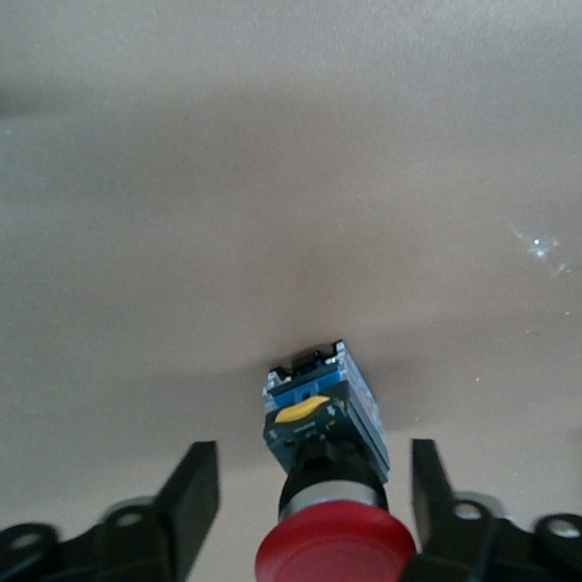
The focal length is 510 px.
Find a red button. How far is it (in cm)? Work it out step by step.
Pixel: (338, 541)
Edges: (263, 541), (413, 541)
Apparent span = 413 − 263 = 150 px
Physical span ≈ 3.4 cm
Distance = focal length × physical span / apparent span = 510 × 3.4 / 150 = 11.6 cm
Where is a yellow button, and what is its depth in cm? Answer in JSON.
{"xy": [292, 414], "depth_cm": 14.5}
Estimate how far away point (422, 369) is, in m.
0.185
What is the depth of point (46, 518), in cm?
19.6
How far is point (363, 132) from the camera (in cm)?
15.2
